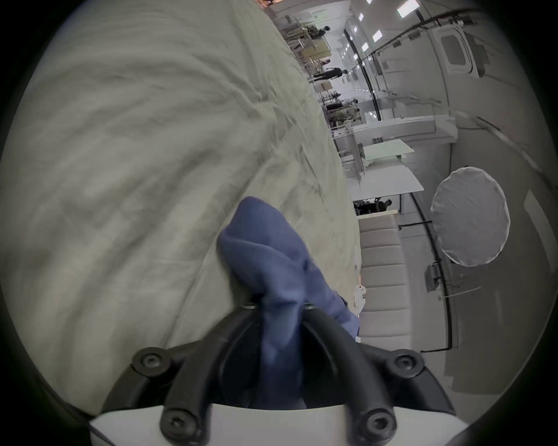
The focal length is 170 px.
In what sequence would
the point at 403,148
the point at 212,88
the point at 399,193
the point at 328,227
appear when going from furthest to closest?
1. the point at 403,148
2. the point at 399,193
3. the point at 328,227
4. the point at 212,88

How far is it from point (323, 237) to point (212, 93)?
292 mm

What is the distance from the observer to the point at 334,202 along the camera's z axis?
48.0 cm

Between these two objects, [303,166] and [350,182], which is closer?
[303,166]

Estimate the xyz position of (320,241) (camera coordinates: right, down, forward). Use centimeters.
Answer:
(7.4, 3.2, 29.4)

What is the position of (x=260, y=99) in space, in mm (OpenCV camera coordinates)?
(-24, -159, 173)

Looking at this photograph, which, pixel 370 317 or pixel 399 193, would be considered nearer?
pixel 370 317

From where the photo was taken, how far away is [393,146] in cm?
335.8

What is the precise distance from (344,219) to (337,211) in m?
0.147

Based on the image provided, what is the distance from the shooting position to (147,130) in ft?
0.202

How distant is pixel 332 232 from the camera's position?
0.401 meters

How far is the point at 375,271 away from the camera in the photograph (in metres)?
0.981

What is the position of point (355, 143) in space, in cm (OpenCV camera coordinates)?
(153.8, -161.9, 288.1)

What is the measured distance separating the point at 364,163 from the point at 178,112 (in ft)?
13.366

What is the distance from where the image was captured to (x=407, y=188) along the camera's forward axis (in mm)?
2371

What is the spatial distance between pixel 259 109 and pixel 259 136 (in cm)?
4.2

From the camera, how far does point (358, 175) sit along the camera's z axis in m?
3.311

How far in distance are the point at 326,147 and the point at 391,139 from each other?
620.0 centimetres

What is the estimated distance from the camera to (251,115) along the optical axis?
0.152m

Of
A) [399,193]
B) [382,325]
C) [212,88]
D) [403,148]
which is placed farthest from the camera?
[403,148]

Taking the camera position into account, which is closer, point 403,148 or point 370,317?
point 370,317

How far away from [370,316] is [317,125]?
1.051m

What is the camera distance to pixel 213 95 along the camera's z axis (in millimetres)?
104
